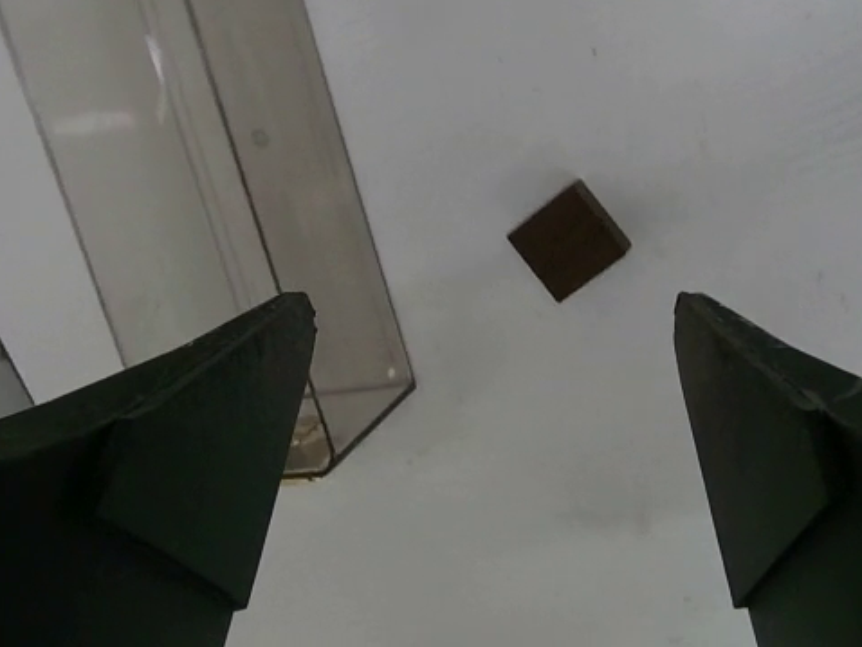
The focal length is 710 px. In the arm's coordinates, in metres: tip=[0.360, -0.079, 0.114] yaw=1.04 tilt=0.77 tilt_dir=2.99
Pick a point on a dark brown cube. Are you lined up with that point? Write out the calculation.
Dark brown cube: pixel (572, 238)
Spot straight below the gripper: (589, 233)
Gap right in the picture: about -0.006 m
Gap up in the picture: about -0.002 m
Picture right, in the arm's axes = (cos(yaw), sin(yaw)) = (cos(1.04), sin(1.04)) = (0.506, 0.862)
Picture up, in the arm's axes = (-sin(yaw), cos(yaw)) = (-0.862, 0.506)
Move = gap right * picture right + gap up * picture up = -0.006 * (0.506, 0.862) + (-0.002) * (-0.862, 0.506) = (-0.001, -0.006) m
Goal = tip + move = (0.360, -0.079) + (-0.001, -0.006) = (0.359, -0.085) m
Length of the move = sqrt((-0.001)^2 + (-0.006)^2) = 0.006 m
Lined up (within 0.02 m)? 0.006 < 0.02, so yes
